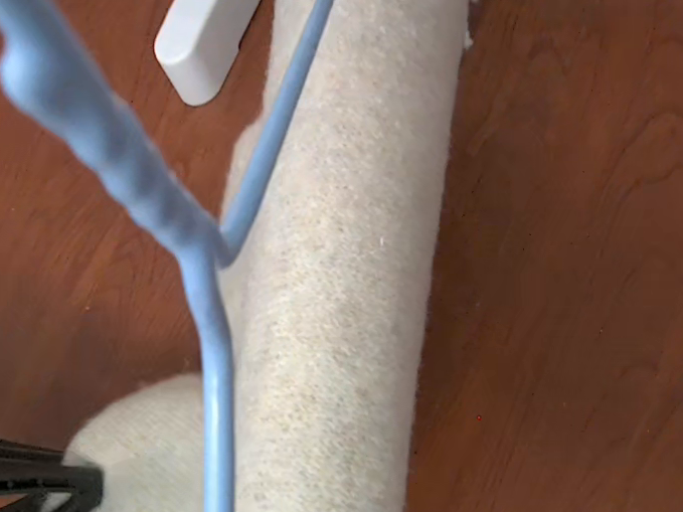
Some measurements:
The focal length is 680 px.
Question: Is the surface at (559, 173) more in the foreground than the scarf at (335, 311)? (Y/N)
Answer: N.

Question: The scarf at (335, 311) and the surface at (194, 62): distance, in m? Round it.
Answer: 0.26 m.

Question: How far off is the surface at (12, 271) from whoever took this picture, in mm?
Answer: 459 mm.

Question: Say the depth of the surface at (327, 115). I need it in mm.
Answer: 276 mm.

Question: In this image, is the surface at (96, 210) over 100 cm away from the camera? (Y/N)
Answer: N.

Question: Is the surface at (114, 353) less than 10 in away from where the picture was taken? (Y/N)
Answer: N.

